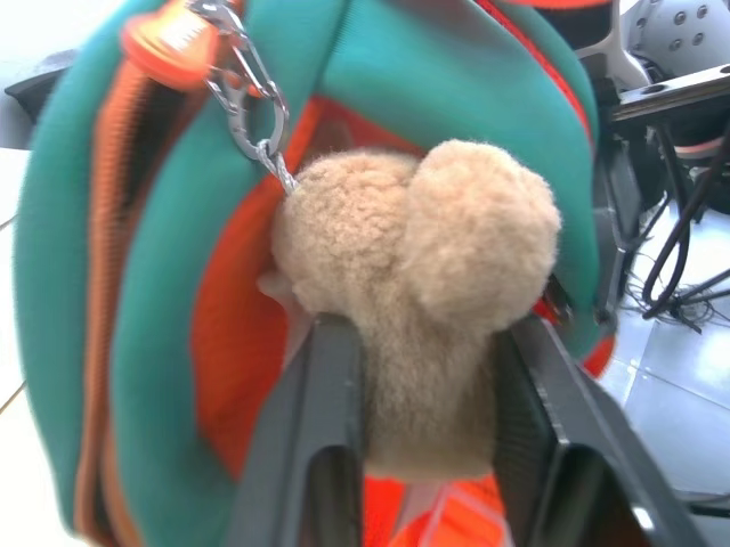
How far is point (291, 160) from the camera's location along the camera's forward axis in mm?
90

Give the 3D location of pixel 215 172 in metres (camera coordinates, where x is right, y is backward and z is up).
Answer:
(-0.027, -0.082, 0.019)

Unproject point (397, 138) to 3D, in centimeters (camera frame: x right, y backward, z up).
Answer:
(0.7, -9.4, 2.9)

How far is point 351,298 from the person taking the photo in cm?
7.8

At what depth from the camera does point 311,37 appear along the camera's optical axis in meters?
0.085

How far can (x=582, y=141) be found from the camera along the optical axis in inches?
4.14

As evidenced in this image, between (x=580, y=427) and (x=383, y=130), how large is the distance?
0.216 ft

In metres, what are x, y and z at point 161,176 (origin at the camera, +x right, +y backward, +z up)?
(-0.037, -0.081, 0.018)

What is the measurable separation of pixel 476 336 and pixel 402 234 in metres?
0.021

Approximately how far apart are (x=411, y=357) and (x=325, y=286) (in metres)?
0.019

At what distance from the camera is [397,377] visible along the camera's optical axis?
76 mm

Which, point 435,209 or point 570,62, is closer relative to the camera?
point 435,209

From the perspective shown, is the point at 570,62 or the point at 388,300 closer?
the point at 388,300

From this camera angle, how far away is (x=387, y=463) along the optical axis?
0.080 meters

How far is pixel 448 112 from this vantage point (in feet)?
0.300

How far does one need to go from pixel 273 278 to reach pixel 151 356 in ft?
0.092

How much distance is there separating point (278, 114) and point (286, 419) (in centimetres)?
5.6

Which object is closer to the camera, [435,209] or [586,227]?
[435,209]

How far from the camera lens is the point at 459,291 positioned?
0.069 m

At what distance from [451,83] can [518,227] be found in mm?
41

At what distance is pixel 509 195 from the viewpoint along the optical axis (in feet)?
0.222
